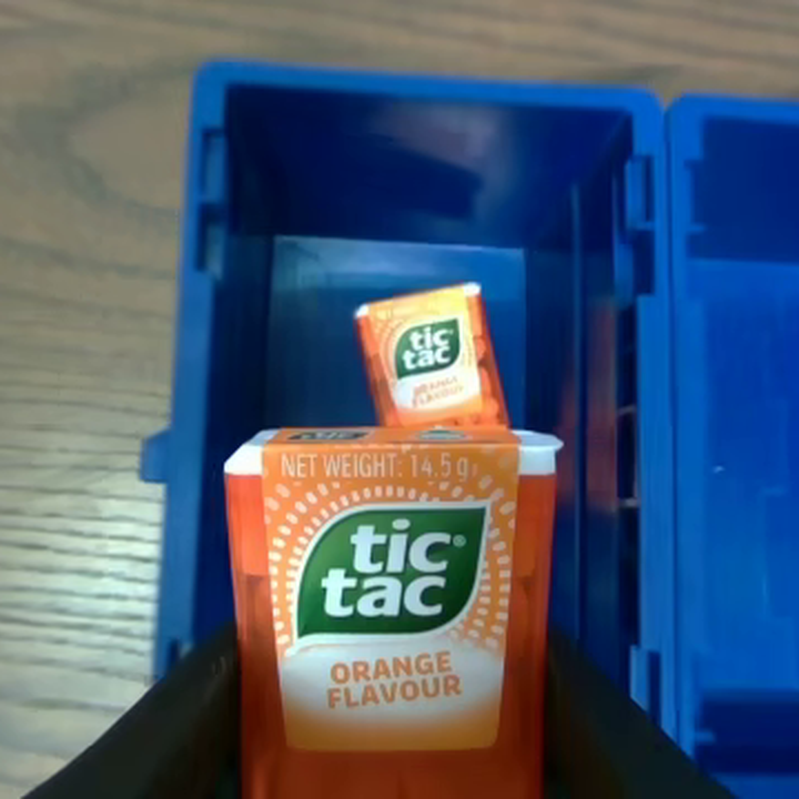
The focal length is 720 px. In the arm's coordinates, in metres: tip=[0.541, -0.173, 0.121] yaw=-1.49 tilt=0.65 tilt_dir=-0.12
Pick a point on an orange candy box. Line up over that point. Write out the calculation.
Orange candy box: at (393, 611)
Going straight down, the gripper lands at: (379, 667)
Offset right in the image: about -0.001 m
Offset up in the image: about 0.010 m
Image right, in the arm's axes = (cos(yaw), sin(yaw)) = (cos(-1.49), sin(-1.49)) = (0.081, -0.997)
Image up, in the arm's axes = (-sin(yaw), cos(yaw)) = (0.997, 0.081)
Move = offset right * image right + offset up * image up = -0.001 * (0.081, -0.997) + 0.010 * (0.997, 0.081) = (0.010, 0.002) m
New position = tip + move = (0.541, -0.173) + (0.010, 0.002) = (0.551, -0.171) m
Distance to move = sqrt(0.010^2 + 0.002^2) = 0.010 m
Lined up before moving (within 0.02 m)? 0.010 < 0.02, so yes
